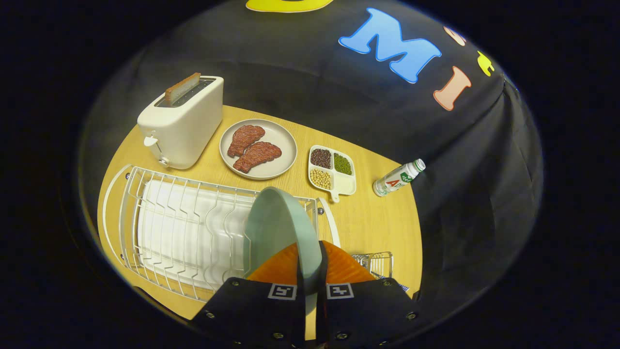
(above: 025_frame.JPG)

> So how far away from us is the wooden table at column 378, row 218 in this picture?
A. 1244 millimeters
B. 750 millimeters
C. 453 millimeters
C
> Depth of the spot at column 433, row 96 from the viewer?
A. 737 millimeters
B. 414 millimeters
B
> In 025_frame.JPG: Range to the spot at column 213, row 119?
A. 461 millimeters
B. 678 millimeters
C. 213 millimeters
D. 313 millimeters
D
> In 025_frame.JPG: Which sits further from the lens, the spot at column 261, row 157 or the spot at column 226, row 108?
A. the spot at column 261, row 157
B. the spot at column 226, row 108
B
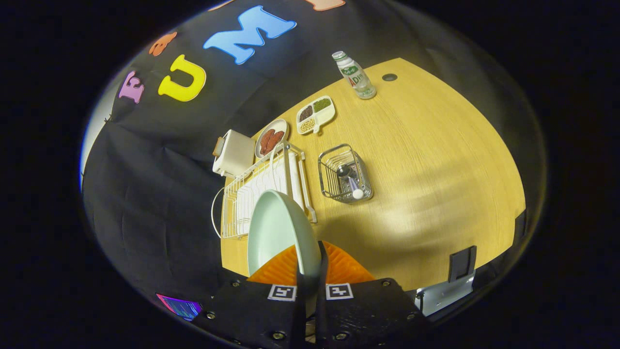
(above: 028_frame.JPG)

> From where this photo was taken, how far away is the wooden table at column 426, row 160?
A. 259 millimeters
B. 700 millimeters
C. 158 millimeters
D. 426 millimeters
A
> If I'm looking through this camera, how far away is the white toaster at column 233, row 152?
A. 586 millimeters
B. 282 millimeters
A
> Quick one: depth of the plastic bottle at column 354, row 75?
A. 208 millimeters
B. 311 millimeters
B
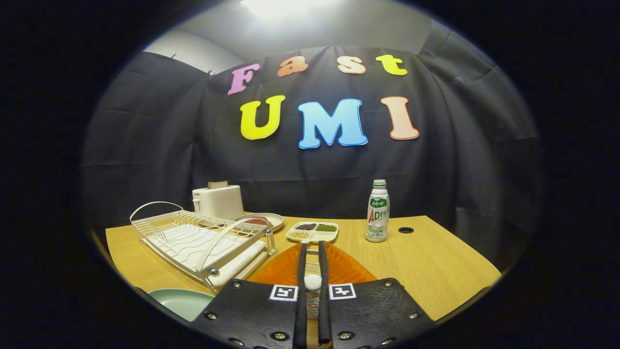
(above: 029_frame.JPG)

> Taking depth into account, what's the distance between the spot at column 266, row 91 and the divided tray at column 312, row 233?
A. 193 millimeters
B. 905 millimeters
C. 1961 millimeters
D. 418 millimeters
B
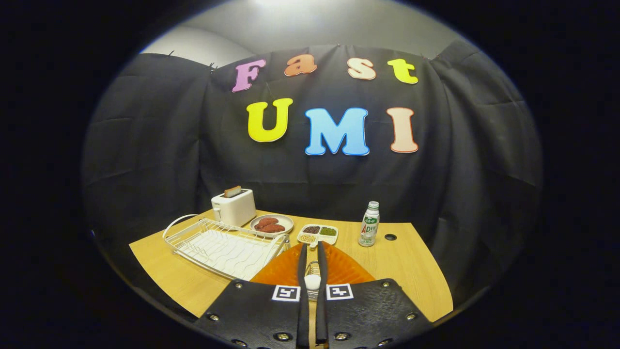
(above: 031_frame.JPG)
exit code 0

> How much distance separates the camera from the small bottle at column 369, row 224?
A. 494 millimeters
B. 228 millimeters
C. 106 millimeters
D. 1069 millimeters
A
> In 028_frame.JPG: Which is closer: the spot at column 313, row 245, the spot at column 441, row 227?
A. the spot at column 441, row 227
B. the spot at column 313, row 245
B
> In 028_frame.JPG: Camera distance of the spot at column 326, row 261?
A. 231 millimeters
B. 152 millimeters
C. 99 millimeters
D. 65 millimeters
C
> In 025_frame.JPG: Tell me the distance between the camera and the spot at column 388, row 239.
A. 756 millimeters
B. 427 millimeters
B
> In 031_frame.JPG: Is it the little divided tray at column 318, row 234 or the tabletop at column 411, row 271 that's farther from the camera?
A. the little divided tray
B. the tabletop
A
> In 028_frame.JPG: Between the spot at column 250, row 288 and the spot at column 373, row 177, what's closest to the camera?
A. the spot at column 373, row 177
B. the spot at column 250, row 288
B
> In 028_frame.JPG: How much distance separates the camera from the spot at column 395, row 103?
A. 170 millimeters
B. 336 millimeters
B
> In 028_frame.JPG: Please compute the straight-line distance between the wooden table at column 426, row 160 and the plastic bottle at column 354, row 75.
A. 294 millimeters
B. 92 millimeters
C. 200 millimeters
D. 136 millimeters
A
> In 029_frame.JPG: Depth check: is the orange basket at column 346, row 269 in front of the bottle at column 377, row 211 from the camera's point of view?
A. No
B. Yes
B
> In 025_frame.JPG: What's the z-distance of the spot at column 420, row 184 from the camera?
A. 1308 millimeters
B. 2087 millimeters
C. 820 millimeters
C
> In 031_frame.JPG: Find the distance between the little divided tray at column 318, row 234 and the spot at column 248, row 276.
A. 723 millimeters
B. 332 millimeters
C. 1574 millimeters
B
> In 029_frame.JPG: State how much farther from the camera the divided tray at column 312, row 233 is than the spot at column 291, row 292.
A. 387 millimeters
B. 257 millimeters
A
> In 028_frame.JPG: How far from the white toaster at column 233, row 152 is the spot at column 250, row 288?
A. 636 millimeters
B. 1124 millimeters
A
